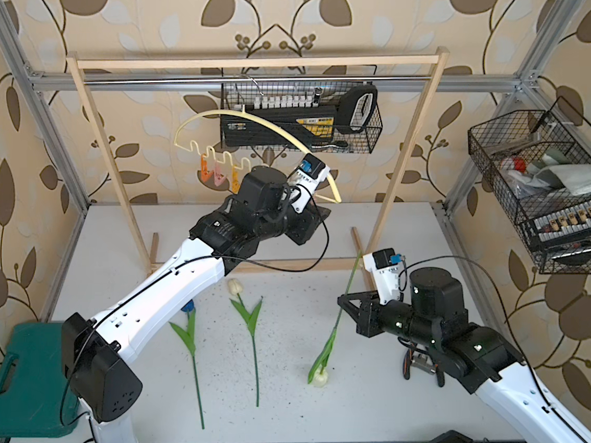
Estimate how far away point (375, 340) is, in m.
0.657
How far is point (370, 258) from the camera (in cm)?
66.5
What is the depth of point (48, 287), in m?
1.090
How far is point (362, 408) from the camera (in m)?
0.842
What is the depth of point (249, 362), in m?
0.908
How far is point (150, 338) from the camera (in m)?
0.488
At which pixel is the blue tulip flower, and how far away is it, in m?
(189, 336), 0.933 m
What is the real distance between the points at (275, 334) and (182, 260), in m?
0.510
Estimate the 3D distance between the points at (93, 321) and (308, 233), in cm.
36.1
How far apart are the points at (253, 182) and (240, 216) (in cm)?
5.8
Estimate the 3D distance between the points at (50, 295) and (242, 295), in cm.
54.8
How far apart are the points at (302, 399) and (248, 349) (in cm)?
16.6
